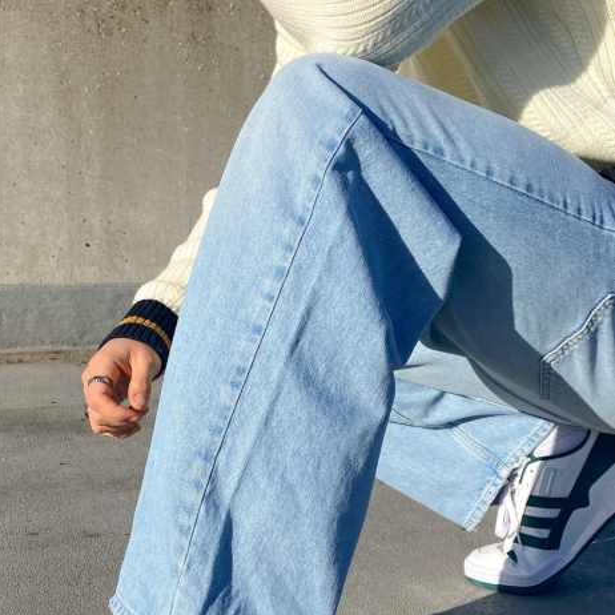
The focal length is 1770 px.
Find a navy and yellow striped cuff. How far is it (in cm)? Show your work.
Pixel: (148, 326)
Edges: (115, 325), (175, 329)
Size in the image = sqrt((175 - 115)^2 + (329 - 325)^2) = 60 px
Actual size ≈ 5.4 cm
Distance = focal length * actual size / size in the image = 1770 * 5.4 / 60 = 159.3 cm
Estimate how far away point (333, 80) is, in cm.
144.3
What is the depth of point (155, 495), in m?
1.440
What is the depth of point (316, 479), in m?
1.421
